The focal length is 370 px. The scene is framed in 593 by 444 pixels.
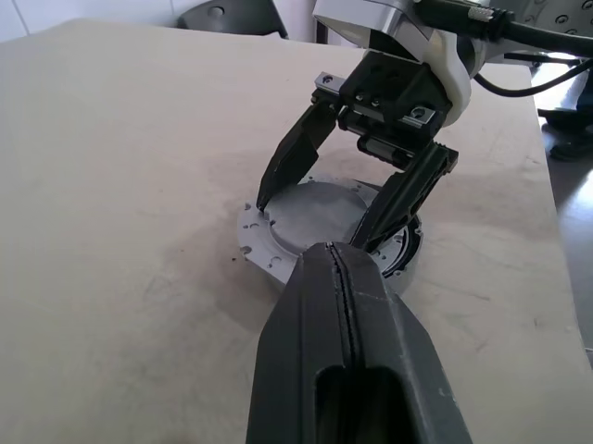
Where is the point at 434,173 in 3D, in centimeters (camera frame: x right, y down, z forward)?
(6.4, -2.3, 16.8)

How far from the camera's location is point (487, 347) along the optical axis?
0.172 m

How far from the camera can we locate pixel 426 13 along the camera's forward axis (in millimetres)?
142

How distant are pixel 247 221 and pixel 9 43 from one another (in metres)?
0.604

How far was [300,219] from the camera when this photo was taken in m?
0.197

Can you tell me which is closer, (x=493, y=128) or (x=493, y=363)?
(x=493, y=363)

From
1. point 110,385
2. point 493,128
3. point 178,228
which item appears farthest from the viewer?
point 493,128

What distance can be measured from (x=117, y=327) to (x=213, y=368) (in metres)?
0.057

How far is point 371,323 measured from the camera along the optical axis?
6.2cm

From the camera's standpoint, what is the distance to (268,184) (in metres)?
0.208

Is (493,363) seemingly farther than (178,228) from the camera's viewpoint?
No

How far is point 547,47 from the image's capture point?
12.9cm

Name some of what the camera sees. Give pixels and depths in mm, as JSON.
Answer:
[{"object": "motor housing", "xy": [269, 265], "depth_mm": 184}]

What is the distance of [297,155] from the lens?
0.211 meters

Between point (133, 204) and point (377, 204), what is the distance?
0.178 m

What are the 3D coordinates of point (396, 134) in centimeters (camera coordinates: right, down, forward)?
(5.0, -4.5, 18.4)

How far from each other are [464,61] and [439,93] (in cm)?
2.0

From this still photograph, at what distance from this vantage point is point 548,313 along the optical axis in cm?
18.7
